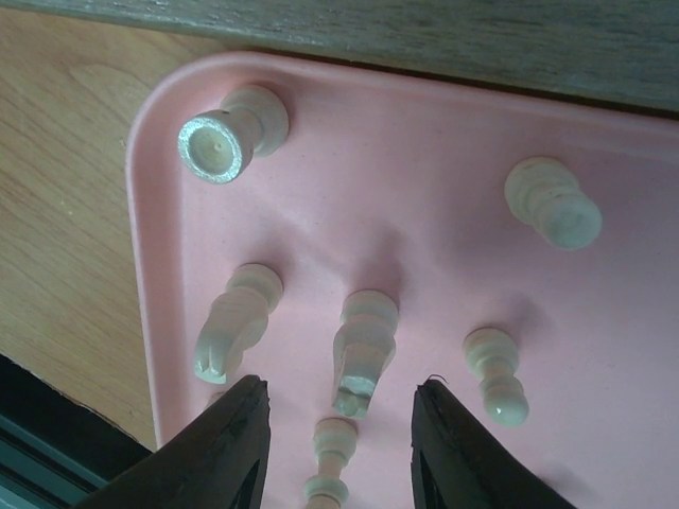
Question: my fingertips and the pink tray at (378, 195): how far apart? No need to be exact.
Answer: ~5 cm

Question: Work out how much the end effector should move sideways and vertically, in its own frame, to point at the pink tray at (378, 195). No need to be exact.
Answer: right by 1 cm and up by 4 cm

